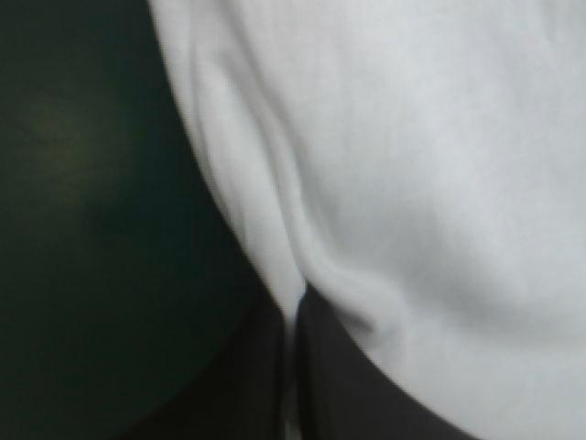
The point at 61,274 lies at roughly 111 millimetres from the camera.
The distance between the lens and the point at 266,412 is 65 millimetres.
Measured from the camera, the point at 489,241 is 123 millimetres away.
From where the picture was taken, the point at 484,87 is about 121 millimetres away.
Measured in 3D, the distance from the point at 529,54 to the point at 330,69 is 58 millimetres.
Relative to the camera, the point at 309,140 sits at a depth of 108 millimetres.
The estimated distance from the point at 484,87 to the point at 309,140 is 51 millimetres.
